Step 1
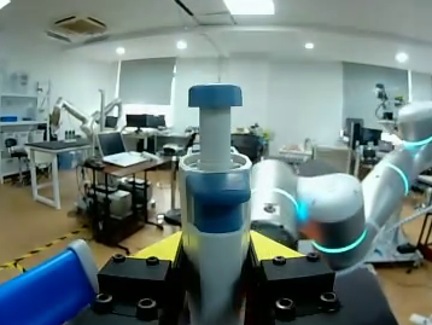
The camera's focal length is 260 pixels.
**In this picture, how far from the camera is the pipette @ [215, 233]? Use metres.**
0.09

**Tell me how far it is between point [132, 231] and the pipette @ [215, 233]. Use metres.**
2.57

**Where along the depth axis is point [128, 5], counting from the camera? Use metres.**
2.76

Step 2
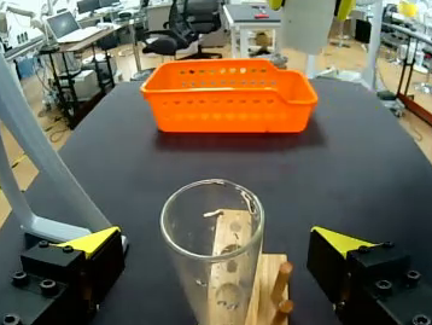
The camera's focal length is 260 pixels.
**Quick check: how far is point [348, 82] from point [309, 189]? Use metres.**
0.44

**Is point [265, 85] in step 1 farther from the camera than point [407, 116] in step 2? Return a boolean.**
true

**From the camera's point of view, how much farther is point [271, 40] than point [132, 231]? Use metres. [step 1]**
1.47

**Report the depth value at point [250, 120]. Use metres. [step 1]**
5.19

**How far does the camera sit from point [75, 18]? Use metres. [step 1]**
2.97

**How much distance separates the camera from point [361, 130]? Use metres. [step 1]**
4.51

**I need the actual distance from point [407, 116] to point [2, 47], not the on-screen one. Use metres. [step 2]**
5.56

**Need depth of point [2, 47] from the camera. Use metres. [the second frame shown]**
2.77

